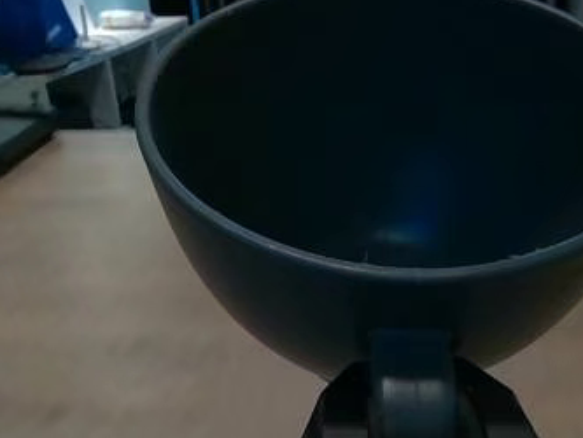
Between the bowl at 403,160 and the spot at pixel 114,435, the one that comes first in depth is the bowl at 403,160.
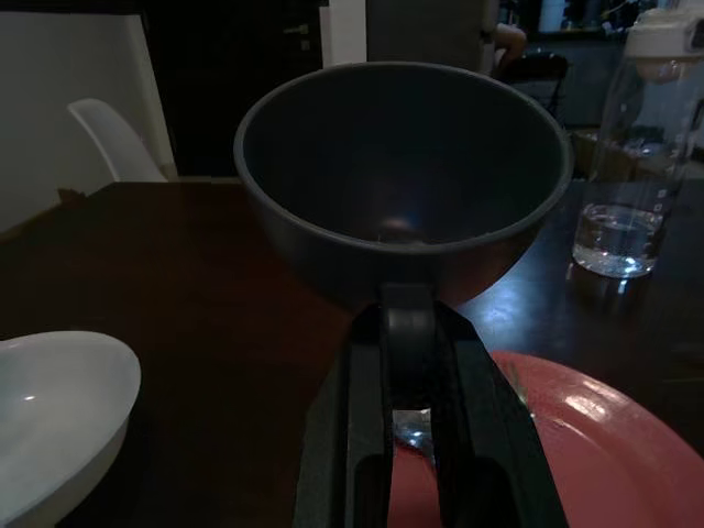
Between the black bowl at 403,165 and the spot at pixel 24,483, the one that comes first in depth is the black bowl at 403,165.
